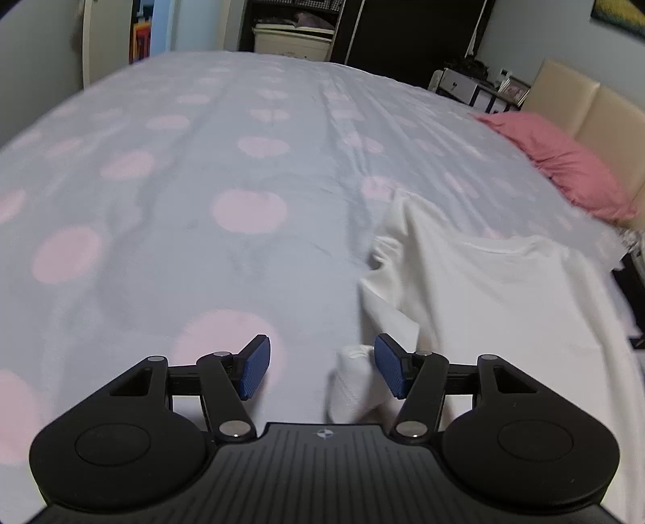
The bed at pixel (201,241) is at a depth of 25.0 cm.
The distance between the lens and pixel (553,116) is 111.7 cm.
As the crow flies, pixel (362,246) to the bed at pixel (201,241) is 15.2 cm.
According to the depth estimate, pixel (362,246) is 29.4 cm from the camera.
